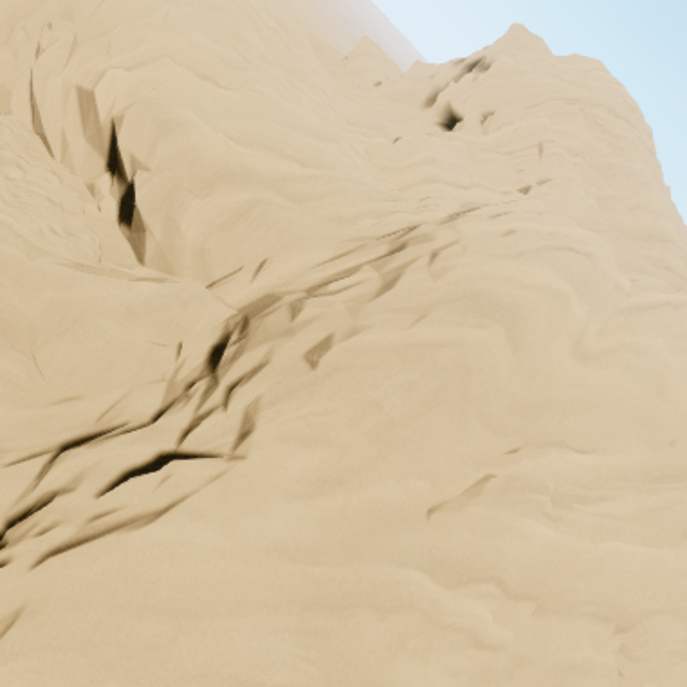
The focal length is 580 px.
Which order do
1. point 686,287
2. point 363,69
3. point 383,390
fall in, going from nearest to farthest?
1. point 383,390
2. point 686,287
3. point 363,69

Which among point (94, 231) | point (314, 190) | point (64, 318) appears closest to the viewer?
point (64, 318)

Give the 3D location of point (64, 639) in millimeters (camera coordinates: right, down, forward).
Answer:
(-3761, 3954, 8070)

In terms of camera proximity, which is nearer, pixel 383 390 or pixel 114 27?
pixel 383 390

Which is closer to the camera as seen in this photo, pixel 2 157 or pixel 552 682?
pixel 552 682

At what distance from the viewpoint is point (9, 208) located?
1363cm

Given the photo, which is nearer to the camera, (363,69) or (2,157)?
(2,157)

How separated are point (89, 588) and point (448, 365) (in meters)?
6.46

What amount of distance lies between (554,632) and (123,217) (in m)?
14.3

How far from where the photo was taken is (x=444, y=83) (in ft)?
79.0

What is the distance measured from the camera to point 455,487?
11.2 meters

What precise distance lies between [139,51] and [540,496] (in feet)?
45.1

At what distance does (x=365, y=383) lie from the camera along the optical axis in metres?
9.71

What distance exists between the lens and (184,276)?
14761 mm

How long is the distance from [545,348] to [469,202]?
18.0 feet

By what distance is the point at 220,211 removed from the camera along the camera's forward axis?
13.4 m

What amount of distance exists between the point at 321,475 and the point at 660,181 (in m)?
20.2

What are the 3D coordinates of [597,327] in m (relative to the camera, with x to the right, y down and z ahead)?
(5.38, -0.38, 12.15)

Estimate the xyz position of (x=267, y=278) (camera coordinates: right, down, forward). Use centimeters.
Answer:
(-173, -153, 1318)

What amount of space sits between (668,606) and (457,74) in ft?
69.4

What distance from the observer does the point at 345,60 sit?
29.0 meters

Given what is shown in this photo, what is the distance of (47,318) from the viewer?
13.0 metres
